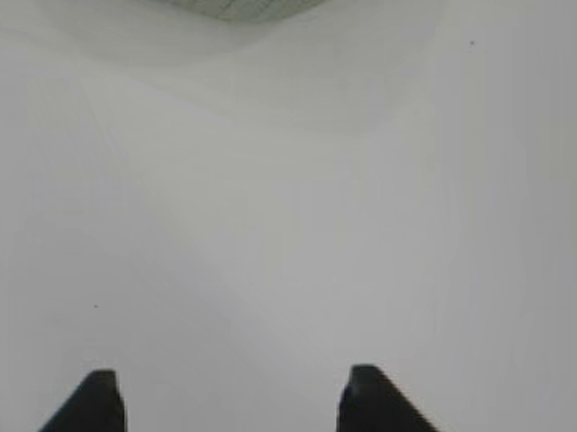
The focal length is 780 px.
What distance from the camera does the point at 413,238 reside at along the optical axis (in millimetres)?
303

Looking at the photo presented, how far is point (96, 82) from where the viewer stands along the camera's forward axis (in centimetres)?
27.8

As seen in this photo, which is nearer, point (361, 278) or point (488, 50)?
point (361, 278)

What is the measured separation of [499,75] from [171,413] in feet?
0.61

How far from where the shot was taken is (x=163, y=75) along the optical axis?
0.938 feet

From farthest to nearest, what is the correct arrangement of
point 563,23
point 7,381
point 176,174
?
point 563,23
point 176,174
point 7,381

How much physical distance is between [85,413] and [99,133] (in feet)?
0.62

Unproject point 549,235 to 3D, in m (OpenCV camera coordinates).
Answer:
(0.103, 0.008, 0.319)

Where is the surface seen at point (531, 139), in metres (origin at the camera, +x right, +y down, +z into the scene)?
(0.098, -0.031, 0.324)

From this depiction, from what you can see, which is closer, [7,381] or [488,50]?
[7,381]

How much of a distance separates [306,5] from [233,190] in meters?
0.07

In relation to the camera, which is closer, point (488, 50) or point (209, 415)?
point (209, 415)

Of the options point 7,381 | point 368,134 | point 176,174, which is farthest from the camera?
point 368,134

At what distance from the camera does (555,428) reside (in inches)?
12.07

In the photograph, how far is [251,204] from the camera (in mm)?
288

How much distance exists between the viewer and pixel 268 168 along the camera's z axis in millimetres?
292

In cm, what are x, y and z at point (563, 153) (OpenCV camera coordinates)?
(11.1, -2.5, 32.7)

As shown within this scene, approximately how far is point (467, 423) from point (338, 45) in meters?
0.15

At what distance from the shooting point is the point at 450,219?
0.31m

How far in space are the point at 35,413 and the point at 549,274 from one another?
20.1cm

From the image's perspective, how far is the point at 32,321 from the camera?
259mm

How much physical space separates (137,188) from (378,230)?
0.303ft

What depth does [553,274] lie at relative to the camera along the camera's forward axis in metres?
0.32
